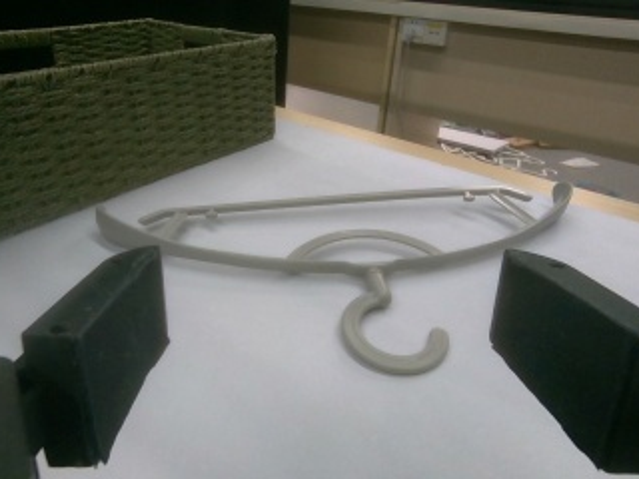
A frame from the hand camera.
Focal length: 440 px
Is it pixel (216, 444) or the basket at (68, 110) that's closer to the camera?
Pixel (216, 444).

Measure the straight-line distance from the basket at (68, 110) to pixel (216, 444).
0.293 m.

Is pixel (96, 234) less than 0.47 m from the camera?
Yes.

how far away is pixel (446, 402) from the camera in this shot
0.231 m.

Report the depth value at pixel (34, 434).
0.061 m.

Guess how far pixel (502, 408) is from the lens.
0.229 m.

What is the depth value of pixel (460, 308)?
0.295 m.

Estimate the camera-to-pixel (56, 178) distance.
0.353 m.

